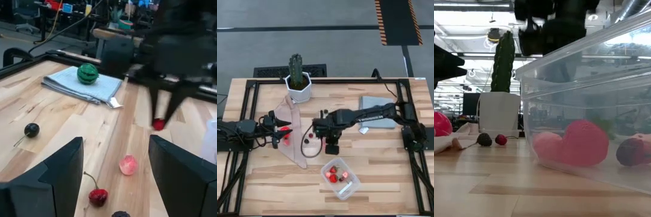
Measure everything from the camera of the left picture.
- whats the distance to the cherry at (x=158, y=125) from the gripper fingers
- 19.8 cm.
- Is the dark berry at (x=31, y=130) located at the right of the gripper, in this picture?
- No.
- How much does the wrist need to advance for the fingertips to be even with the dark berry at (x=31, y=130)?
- 19.8 cm.
